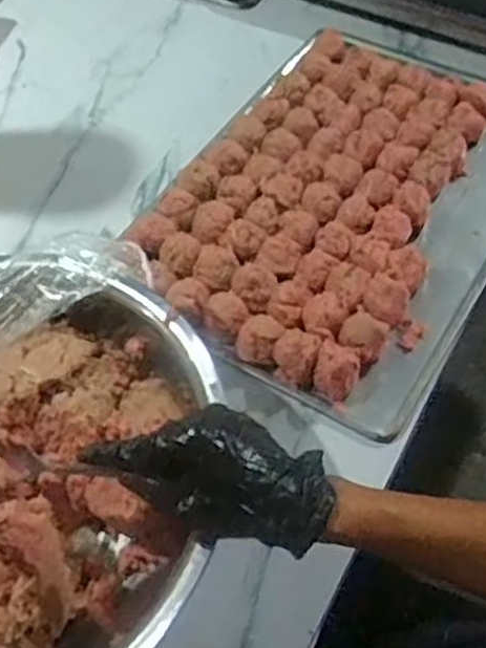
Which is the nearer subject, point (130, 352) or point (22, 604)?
point (22, 604)

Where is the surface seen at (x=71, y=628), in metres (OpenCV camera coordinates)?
(-0.116, 0.206, 0.534)

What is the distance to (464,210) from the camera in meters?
0.742

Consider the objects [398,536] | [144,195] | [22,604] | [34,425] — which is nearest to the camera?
[398,536]

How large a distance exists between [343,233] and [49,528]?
35.9 cm

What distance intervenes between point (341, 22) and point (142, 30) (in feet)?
0.819

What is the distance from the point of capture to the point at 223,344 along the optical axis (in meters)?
0.666

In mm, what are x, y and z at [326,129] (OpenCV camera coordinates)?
(88, -204, 785)

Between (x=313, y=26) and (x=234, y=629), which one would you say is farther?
(x=313, y=26)

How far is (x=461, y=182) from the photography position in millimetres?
756

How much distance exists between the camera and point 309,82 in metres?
0.827

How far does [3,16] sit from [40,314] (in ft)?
1.874

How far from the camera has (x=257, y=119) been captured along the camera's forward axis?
0.806 metres

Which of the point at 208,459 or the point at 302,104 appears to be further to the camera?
the point at 302,104

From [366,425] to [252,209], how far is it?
241 millimetres

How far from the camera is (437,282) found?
69.7 cm

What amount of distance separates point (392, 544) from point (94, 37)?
734 millimetres

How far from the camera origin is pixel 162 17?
0.950 metres

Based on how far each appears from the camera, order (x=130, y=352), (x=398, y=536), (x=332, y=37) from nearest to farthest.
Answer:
(x=398, y=536) → (x=130, y=352) → (x=332, y=37)

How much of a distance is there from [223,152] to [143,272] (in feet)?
0.750

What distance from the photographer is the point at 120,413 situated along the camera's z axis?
0.554m

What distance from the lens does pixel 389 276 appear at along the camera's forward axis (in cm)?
66.7

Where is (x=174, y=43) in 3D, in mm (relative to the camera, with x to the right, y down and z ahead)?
(-85, -347, 927)
